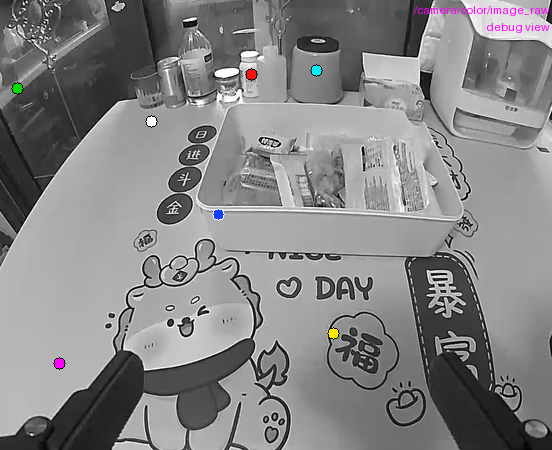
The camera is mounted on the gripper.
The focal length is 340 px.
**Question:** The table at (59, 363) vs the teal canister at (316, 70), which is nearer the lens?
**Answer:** table

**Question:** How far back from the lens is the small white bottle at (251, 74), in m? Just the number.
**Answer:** 0.683

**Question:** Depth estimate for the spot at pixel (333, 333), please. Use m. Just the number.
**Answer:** 0.356

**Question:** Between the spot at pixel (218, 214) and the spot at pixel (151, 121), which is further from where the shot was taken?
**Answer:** spot at pixel (151, 121)

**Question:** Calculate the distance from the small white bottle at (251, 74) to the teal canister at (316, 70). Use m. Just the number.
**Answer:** 0.143

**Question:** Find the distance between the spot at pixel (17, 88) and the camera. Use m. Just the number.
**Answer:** 0.788

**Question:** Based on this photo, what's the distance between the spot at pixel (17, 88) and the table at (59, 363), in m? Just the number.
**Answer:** 0.949

